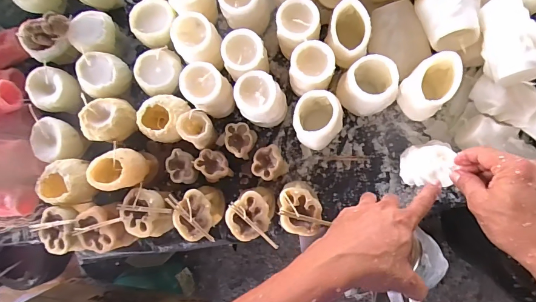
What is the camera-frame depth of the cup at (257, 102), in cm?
53.4
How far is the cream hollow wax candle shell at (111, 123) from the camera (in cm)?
55.4
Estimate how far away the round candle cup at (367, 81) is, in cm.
51.7
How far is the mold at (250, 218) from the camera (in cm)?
53.6
